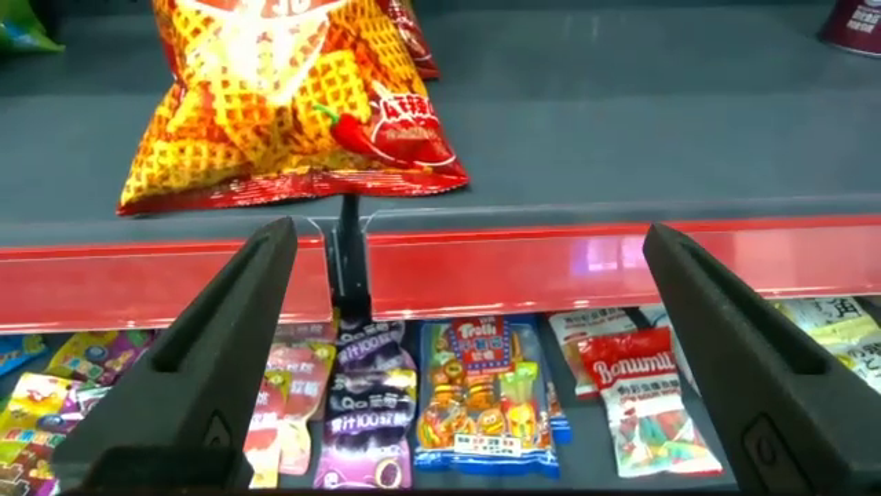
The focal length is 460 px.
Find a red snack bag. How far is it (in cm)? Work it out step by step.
Pixel: (628, 358)
Opposite edges: (625, 333), (670, 471)
Size in the image = sqrt((670 - 625)^2 + (471 - 333)^2) = 145 px
Physical size: about 14.6 cm
Distance = focal length * physical size / size in the image = 460 * 14.6 / 145 = 46.3 cm
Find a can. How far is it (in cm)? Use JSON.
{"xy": [851, 32], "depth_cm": 30.4}
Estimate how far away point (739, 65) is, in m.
0.291
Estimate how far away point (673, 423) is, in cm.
46.8
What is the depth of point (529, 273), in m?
0.187
